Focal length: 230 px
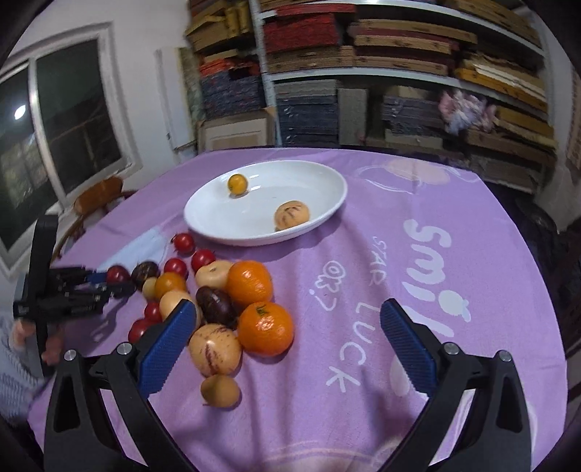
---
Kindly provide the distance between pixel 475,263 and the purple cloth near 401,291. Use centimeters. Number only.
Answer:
13.0
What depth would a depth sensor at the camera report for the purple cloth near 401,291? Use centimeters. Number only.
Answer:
19.7
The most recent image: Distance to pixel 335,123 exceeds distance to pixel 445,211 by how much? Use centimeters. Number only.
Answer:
92.7
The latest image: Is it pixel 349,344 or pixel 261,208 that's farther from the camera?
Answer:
pixel 261,208
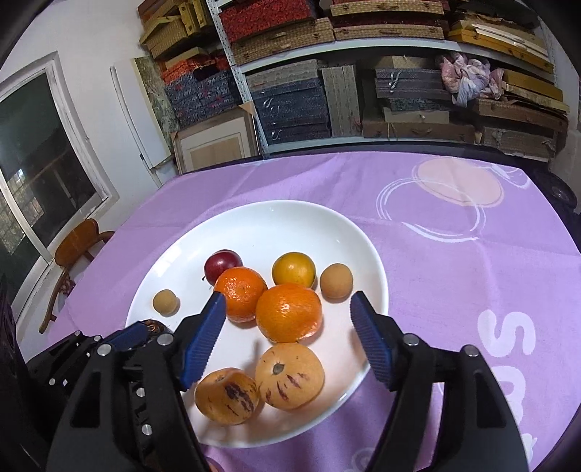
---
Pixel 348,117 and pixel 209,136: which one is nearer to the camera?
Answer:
pixel 348,117
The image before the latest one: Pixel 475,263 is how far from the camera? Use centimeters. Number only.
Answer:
21.2
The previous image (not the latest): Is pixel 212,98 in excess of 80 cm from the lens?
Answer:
Yes
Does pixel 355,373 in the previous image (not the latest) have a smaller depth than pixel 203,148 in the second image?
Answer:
Yes
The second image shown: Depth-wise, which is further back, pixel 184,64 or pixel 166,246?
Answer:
pixel 184,64
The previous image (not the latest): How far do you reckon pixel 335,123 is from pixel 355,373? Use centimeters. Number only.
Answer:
136.6
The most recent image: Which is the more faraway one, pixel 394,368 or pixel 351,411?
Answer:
pixel 351,411
